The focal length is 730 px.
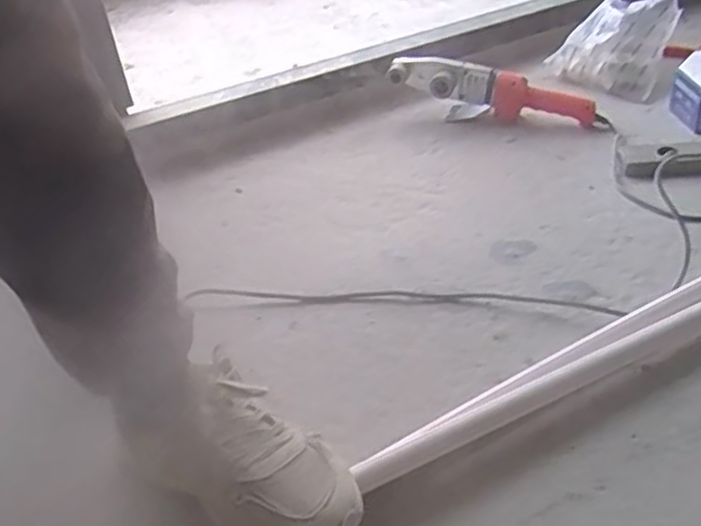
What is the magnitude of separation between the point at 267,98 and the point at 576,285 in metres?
0.646

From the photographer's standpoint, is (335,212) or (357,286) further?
(335,212)

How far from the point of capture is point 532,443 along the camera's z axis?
0.702 metres

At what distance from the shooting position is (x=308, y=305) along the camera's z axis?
890 mm

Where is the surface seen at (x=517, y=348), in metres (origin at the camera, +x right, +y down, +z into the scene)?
(0.183, 0.094, 0.805)

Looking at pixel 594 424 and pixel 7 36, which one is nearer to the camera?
pixel 7 36

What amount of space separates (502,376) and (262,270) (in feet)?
1.132

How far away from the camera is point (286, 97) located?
125.6 cm

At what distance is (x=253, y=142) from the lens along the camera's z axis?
49.02 inches

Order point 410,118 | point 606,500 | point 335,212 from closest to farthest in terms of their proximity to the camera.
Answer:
point 606,500
point 335,212
point 410,118

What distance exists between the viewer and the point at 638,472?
683mm

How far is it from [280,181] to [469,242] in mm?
330

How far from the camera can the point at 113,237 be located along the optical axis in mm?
484

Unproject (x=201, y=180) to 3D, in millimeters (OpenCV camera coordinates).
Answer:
(-235, -130, 1154)

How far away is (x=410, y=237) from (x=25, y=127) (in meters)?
0.611

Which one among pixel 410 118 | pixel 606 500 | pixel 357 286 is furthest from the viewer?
pixel 410 118

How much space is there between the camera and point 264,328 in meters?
0.868

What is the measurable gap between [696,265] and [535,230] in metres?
0.200

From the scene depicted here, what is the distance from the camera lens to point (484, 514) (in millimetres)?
653

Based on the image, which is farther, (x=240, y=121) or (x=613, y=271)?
(x=240, y=121)

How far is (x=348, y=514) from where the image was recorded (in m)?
0.570

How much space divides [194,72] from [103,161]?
1239mm

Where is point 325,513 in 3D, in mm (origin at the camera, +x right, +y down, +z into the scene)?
(-19, 190, 559)
